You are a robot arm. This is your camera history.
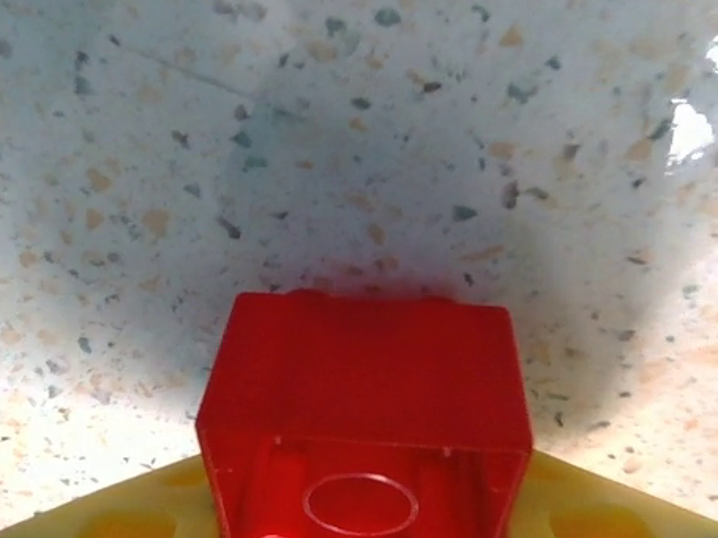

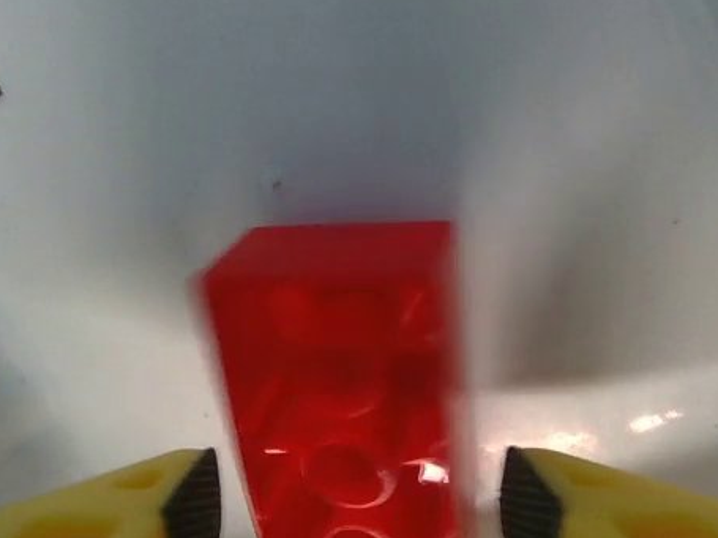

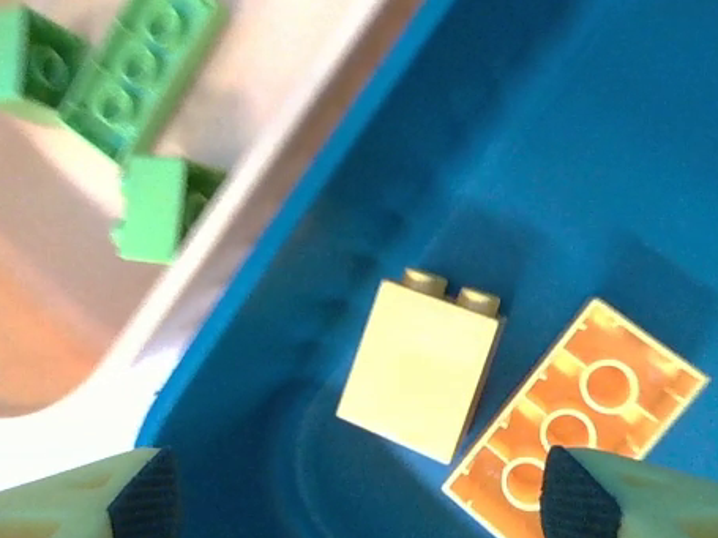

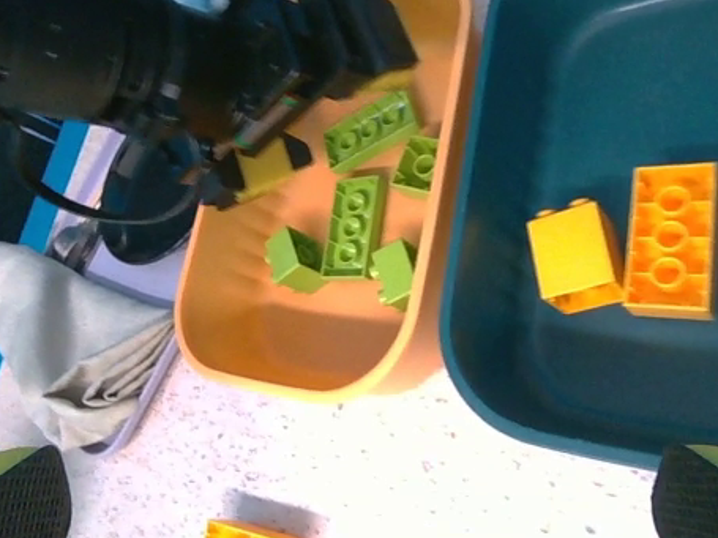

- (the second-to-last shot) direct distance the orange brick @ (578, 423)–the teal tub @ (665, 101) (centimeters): 9.2
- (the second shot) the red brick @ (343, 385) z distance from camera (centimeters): 7.9
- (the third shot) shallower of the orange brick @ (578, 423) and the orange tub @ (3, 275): orange brick
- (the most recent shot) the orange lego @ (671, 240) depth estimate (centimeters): 26.1
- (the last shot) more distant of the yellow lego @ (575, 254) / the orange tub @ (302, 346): orange tub
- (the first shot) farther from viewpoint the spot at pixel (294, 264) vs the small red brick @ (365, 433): spot at pixel (294, 264)
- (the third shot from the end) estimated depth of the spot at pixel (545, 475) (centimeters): 7.9
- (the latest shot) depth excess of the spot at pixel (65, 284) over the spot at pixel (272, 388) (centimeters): 21.3
